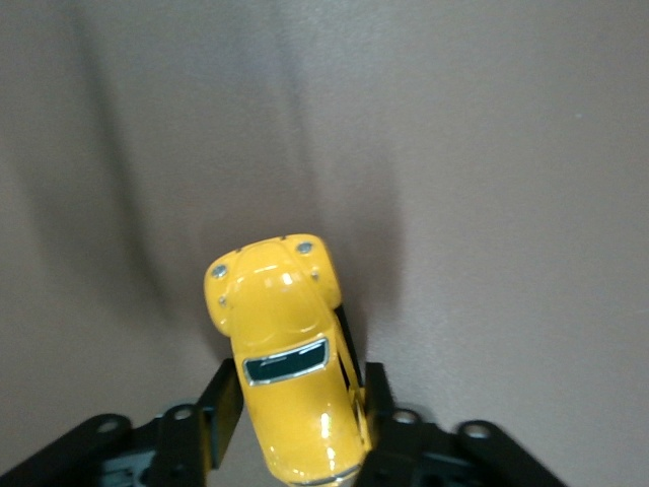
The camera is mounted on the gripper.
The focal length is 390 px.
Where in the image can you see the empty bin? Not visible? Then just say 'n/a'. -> n/a
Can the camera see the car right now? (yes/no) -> yes
